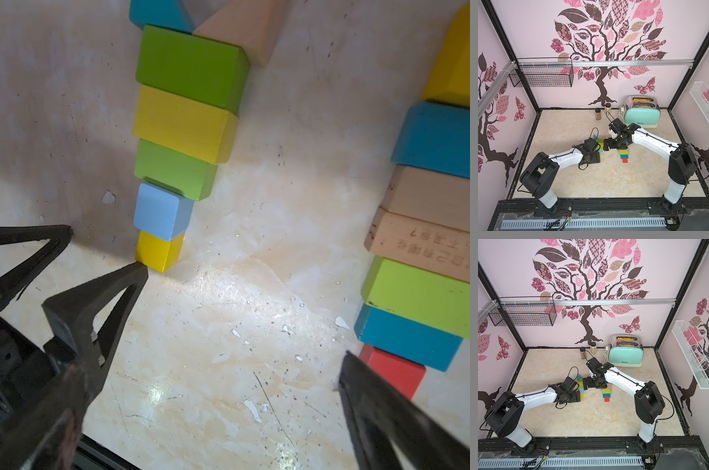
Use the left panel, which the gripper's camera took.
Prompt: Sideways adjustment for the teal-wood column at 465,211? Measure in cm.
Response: About 13.2 centimeters to the right, I think.

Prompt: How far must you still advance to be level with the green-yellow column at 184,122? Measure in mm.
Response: 107 millimeters more.

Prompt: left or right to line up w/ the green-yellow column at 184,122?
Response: Left, as far as I can tell.

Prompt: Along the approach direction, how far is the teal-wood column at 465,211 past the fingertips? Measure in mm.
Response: 66 millimeters from the fingertips.

